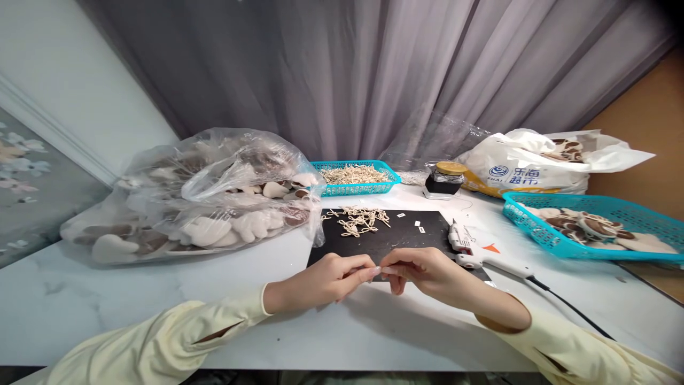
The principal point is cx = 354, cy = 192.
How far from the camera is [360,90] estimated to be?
1.481 feet

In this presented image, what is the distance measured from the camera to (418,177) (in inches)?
23.16

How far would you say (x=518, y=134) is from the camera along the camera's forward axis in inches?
14.65

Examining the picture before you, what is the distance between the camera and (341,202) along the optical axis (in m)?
0.449

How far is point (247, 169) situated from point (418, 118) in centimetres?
50.5

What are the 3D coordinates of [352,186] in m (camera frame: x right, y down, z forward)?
(-0.005, -0.023, 0.467)

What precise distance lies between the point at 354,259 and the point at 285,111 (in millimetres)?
585

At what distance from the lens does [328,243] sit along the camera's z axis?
333mm

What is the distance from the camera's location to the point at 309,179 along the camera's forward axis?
400mm

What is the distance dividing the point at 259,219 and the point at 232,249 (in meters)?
0.080

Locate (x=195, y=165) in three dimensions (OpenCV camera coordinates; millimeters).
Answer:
(-404, -94, 434)

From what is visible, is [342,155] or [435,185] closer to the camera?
[435,185]

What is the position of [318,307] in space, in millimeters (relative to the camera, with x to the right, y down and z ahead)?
(-48, 202, 226)

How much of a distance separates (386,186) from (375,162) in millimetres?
179

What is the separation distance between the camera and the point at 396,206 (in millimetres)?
443

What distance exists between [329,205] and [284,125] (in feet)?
1.299

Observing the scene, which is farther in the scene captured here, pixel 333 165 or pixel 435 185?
pixel 333 165

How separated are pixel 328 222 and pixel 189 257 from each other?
0.242m

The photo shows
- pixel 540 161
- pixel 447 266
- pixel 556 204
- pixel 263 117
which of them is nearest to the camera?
pixel 447 266

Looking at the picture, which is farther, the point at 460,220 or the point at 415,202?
the point at 415,202

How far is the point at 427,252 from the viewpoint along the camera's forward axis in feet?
0.638

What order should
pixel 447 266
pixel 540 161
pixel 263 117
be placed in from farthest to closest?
pixel 263 117
pixel 540 161
pixel 447 266

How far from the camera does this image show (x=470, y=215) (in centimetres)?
42.8
